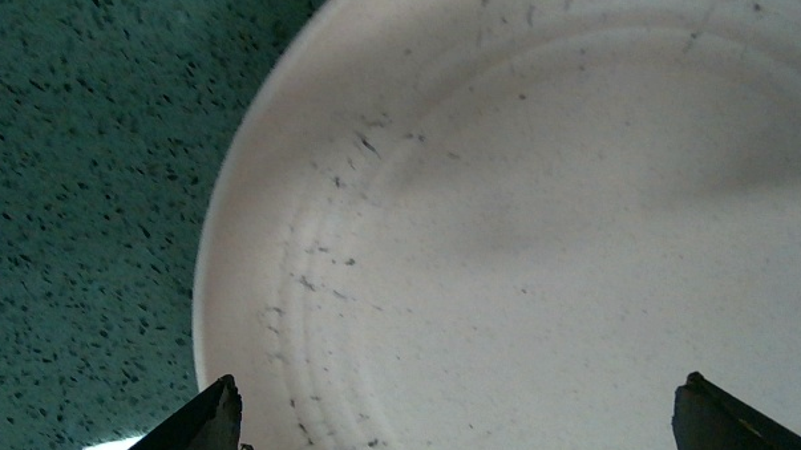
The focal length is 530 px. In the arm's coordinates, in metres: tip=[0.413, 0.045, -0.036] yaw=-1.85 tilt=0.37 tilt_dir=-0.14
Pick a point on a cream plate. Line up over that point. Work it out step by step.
Cream plate: at (522, 194)
Going straight down, the gripper lands at: (444, 328)
Gap right in the image: about 0.019 m
Gap up in the image: about 0.038 m
Image right, in the arm's axes = (cos(yaw), sin(yaw)) = (cos(-1.85), sin(-1.85)) = (-0.276, -0.961)
Image up, in the arm's axes = (-sin(yaw), cos(yaw)) = (0.961, -0.276)
Move = gap right * image right + gap up * image up = 0.019 * (-0.276, -0.961) + 0.038 * (0.961, -0.276) = (0.031, -0.029) m
Goal = tip + move = (0.413, 0.045) + (0.031, -0.029) = (0.444, 0.016) m
Distance to move = sqrt(0.031^2 + (-0.029)^2) = 0.042 m
Lined up to begin with (within 0.02 m)? 0.042 >= 0.02, so no
